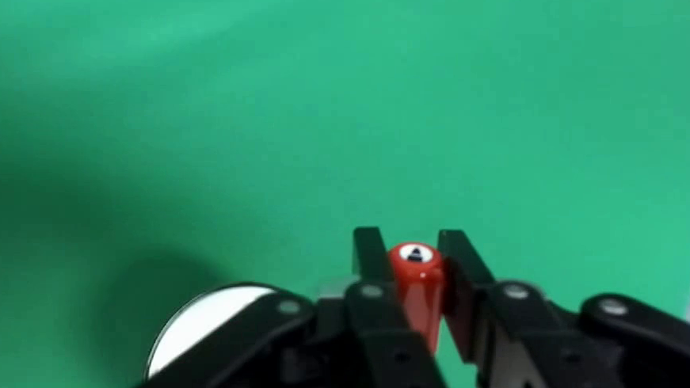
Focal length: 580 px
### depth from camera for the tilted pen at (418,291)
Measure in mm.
152

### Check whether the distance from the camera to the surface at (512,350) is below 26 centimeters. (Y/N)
Y.

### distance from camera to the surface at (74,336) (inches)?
12.6

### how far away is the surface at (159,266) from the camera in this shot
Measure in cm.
34.5

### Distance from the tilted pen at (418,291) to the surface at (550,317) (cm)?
3.9

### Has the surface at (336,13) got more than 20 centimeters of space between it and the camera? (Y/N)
Y.

